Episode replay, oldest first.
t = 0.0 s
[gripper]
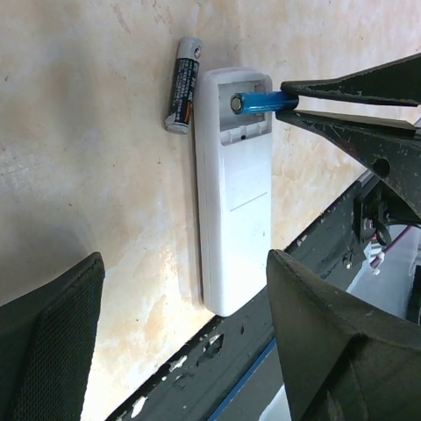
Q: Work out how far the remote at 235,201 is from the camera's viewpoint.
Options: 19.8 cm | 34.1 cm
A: 19.8 cm
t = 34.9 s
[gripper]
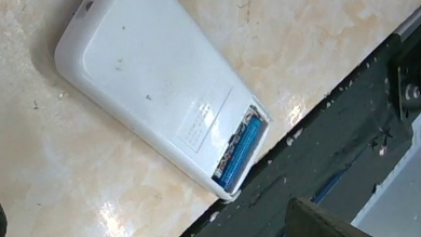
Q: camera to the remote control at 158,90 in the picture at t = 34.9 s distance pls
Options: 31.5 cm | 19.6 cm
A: 19.6 cm
